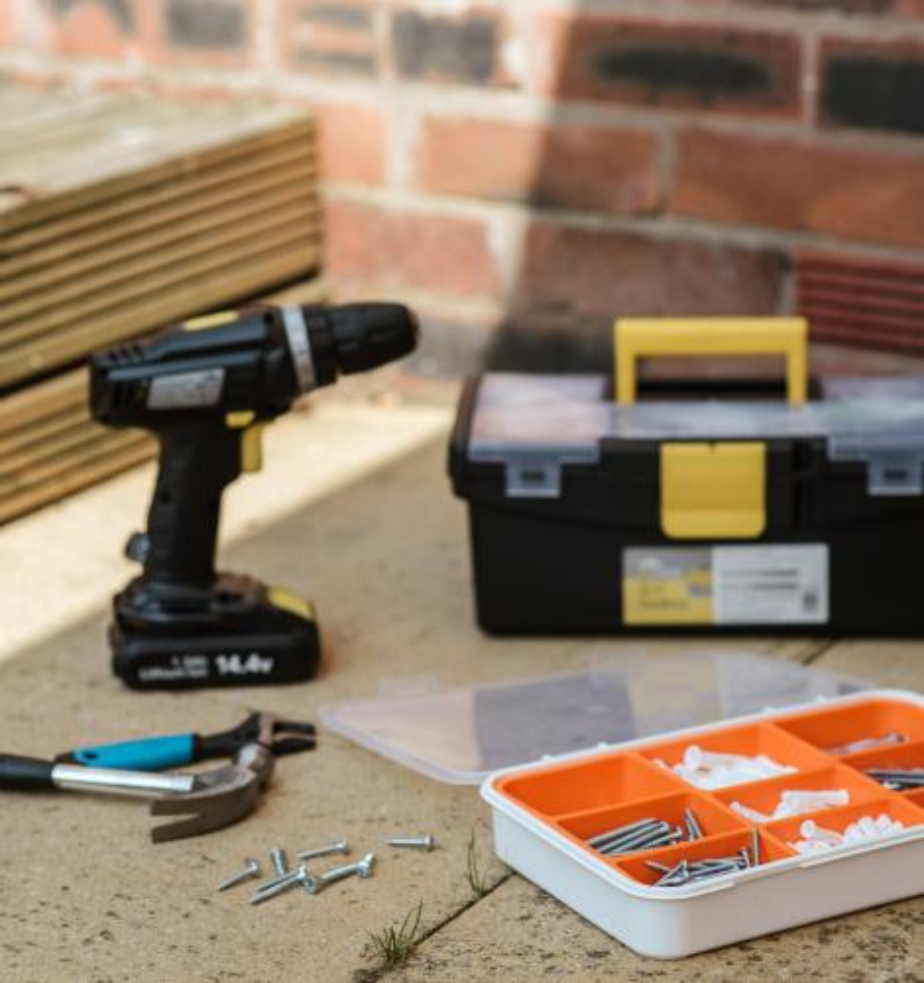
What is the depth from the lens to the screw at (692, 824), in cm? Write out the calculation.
Opposite edges: (691, 808), (695, 840)
True span parallel to the image plane ≈ 3.3 cm
Span in the image = √((695 − 691)² + (840 − 808)²) = 32 px
Focal length ≈ 3260 px
Distance from the camera = focal length × true span ÷ span in the image = 3260 × 3.3 ÷ 32 = 336.2 cm
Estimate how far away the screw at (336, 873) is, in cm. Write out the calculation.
Opposite edges: (306, 890), (376, 861)
True span parallel to the image plane ≈ 7.9 cm
Span in the image = √((376 − 306)² + (890 − 861)²) = 76 px
Distance from the camera = focal length × true span ÷ span in the image = 3260 × 7.9 ÷ 76 = 338.9 cm
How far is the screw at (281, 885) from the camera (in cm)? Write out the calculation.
Opposite edges: (250, 903), (311, 873)
True span parallel to the image plane ≈ 7.0 cm
Span in the image = √((311 − 250)² + (903 − 873)²) = 68 px
Distance from the camera = focal length × true span ÷ span in the image = 3260 × 7.0 ÷ 68 = 335.6 cm
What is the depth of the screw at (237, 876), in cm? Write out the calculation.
Opposite edges: (217, 887), (261, 869)
True span parallel to the image plane ≈ 5.0 cm
Span in the image = √((261 − 217)² + (887 − 869)²) = 48 px
Distance from the camera = focal length × true span ÷ span in the image = 3260 × 5.0 ÷ 48 = 339.6 cm
